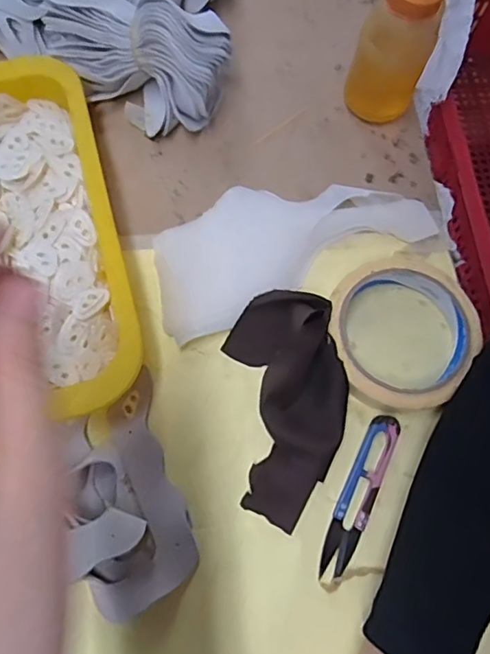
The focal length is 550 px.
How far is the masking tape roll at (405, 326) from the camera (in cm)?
35.7
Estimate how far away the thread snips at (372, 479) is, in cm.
33.2
